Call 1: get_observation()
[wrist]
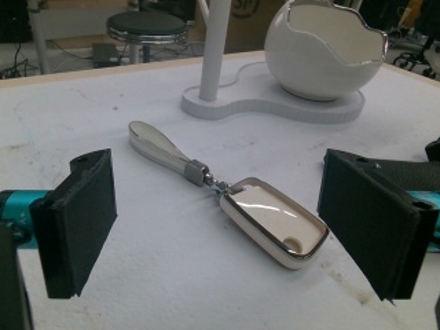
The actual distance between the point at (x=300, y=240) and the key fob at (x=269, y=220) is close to 2 cm.
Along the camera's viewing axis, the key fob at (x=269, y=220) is 20 cm out.
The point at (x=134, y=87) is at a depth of 36 cm.
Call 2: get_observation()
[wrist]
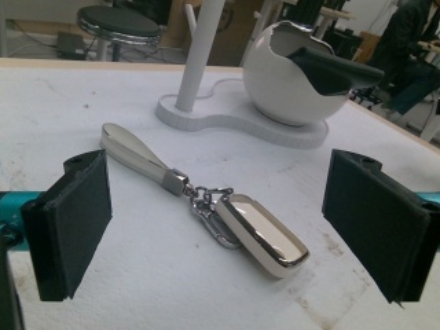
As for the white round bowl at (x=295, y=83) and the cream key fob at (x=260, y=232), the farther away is the white round bowl.
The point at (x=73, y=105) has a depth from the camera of 28 cm.
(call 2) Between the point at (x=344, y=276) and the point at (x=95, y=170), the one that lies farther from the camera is the point at (x=344, y=276).
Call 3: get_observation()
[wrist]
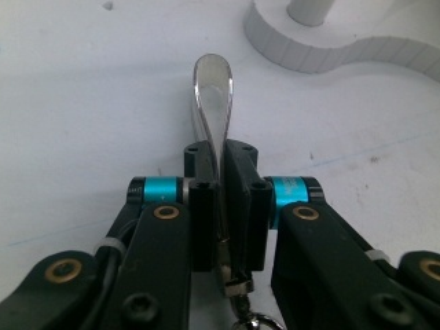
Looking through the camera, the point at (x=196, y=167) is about 9 cm away.
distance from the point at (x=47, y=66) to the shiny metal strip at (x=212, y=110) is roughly 8 cm
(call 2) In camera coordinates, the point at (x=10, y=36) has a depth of 187 cm.
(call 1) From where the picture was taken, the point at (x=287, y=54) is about 34 cm away.
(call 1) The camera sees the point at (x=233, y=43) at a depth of 259 cm.
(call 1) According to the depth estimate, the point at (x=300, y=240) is 19 cm from the camera.
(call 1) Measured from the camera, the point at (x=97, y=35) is 216 cm away.
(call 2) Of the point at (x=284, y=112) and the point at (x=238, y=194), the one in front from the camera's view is the point at (x=238, y=194).
